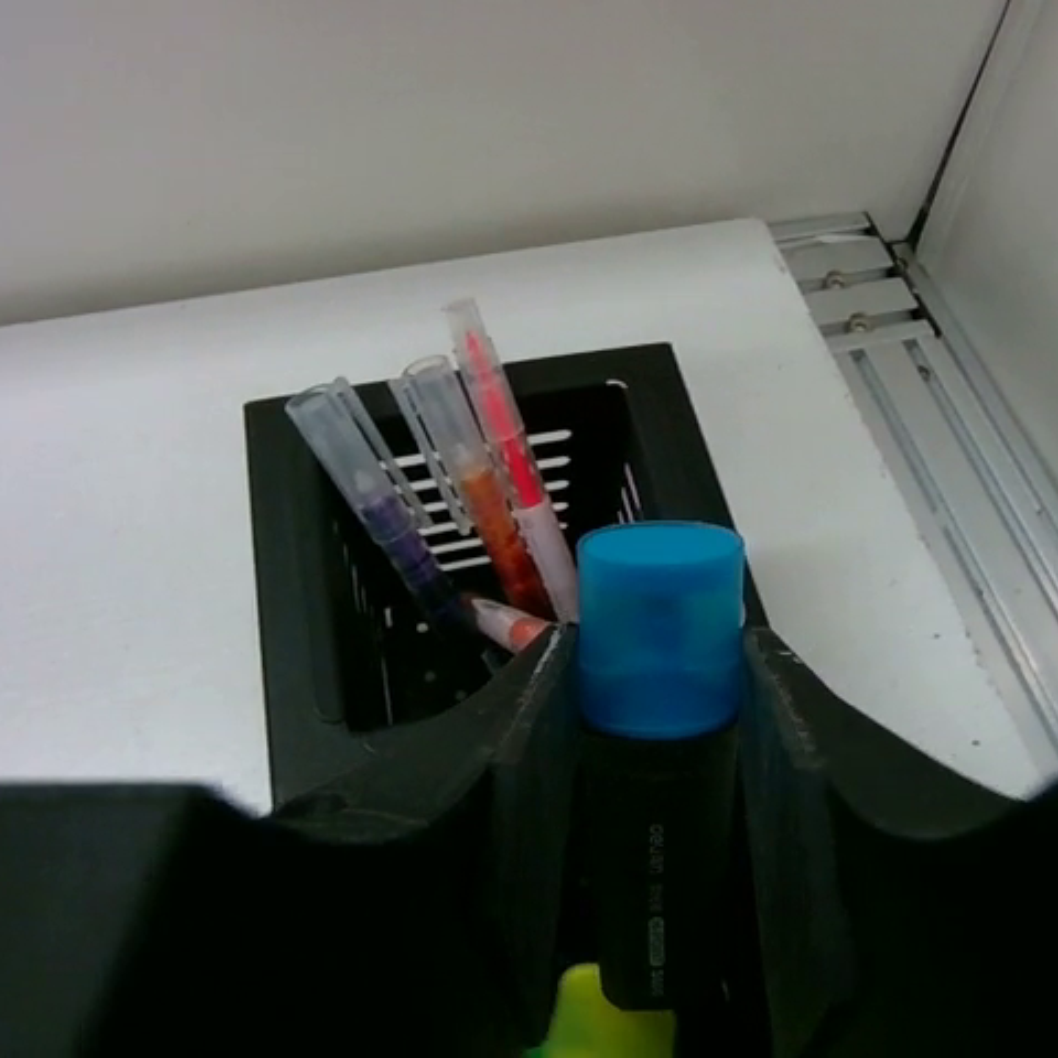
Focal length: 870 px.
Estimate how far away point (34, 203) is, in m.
0.325
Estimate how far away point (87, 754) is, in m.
0.282
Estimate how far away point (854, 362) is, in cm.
42.5
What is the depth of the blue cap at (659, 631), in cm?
13.7
